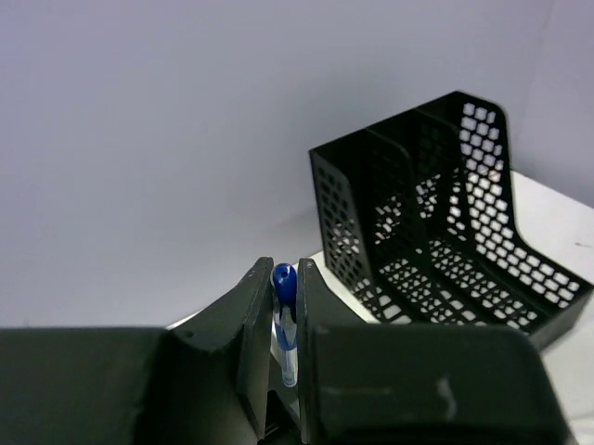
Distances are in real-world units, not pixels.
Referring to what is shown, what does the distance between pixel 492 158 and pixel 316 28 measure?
0.308 m

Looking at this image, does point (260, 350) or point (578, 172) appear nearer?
point (260, 350)

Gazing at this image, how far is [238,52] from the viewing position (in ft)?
1.431

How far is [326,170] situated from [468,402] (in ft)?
1.303

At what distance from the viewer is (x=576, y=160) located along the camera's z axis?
0.710 metres

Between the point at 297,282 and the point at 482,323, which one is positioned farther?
the point at 482,323

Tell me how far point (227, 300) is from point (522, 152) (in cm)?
90.1

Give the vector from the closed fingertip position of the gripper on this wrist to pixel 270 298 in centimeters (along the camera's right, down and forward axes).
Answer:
(-0.4, 0.8, -2.6)

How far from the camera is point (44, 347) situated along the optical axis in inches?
1.31

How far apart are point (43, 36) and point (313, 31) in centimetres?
29.9

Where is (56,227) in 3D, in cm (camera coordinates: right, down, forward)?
(-29.8, 0.0, 43.9)

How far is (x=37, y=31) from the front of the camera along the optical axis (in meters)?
0.342

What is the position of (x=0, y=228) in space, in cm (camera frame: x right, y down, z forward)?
(-34.3, 0.1, 41.1)

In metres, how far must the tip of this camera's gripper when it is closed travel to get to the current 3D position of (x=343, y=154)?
0.339

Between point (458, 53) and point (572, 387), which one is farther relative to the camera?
point (458, 53)

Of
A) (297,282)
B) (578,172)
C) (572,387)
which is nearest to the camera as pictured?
(297,282)

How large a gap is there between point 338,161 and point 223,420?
425 mm

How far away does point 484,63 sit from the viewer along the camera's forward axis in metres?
0.637

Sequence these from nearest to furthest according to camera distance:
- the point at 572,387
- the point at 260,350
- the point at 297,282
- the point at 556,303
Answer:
1. the point at 260,350
2. the point at 297,282
3. the point at 572,387
4. the point at 556,303

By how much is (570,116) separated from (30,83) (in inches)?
33.82

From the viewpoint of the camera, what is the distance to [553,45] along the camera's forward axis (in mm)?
667

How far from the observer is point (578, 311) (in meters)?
0.463

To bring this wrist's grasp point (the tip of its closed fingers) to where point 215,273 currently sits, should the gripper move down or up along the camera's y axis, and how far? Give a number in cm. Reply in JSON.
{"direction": "down", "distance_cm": 6.0}

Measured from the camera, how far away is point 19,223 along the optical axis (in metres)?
0.418

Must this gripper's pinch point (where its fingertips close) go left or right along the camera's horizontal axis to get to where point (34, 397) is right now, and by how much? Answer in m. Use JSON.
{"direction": "left", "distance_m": 0.017}

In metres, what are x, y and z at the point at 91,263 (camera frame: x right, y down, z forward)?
(-0.280, 0.049, 0.484)

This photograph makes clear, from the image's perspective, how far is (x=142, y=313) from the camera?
22.26 inches
